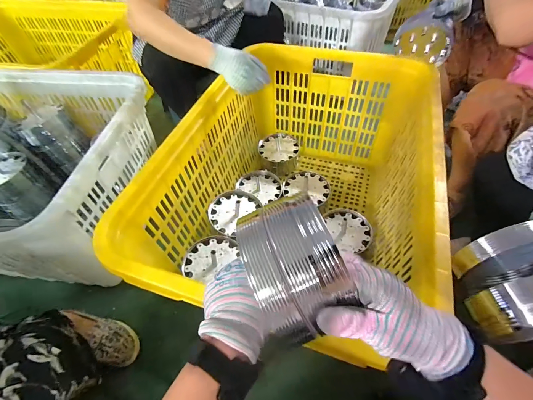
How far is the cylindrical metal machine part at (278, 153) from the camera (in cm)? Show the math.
Opposite edges: (280, 133), (280, 178)
Actual size ≈ 18.2 cm
Apparent size = 178 - 133 = 45 px
Focal length ≈ 270 px
Distance = focal length * actual size / apparent size = 270 * 18.2 / 45 = 109.2 cm
